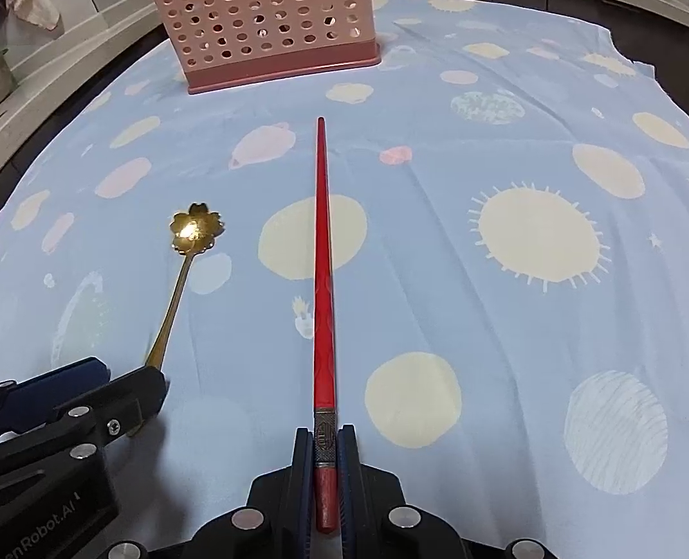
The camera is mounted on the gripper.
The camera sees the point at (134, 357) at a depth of 15.8 cm.
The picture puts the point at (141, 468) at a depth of 12.5 cm.
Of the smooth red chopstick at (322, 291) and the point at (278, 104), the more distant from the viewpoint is the point at (278, 104).
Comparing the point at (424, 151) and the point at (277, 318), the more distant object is the point at (424, 151).
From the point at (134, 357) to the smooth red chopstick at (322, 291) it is 9.0 cm.
